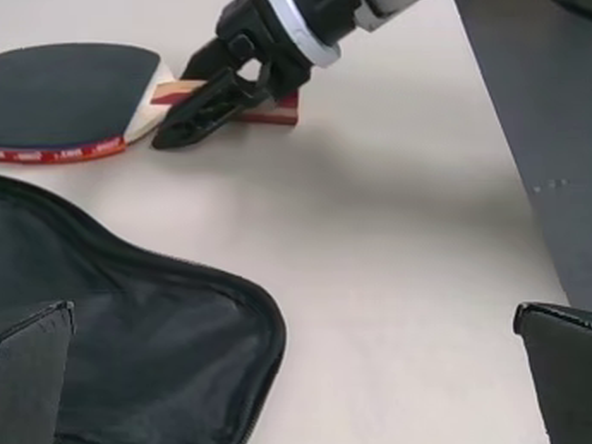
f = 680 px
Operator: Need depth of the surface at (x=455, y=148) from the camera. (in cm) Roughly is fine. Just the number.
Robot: 43
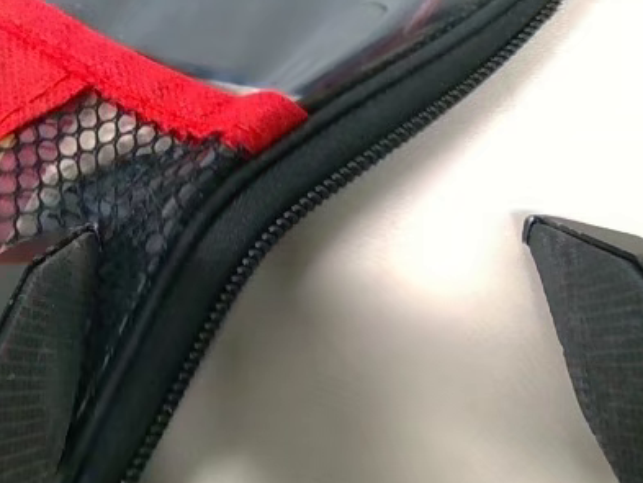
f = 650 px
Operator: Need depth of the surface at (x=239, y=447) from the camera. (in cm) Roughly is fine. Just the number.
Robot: 10
